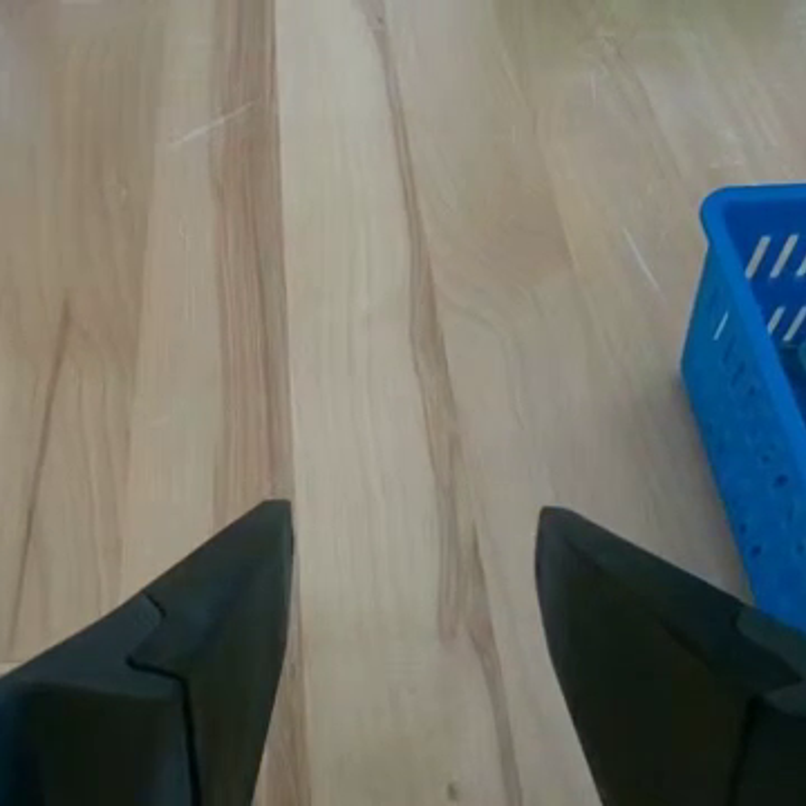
Prompt: I need the distance between the fingertips and the blue basket near 764,482. Report lengths in cm. Digits only.
Response: 9.4

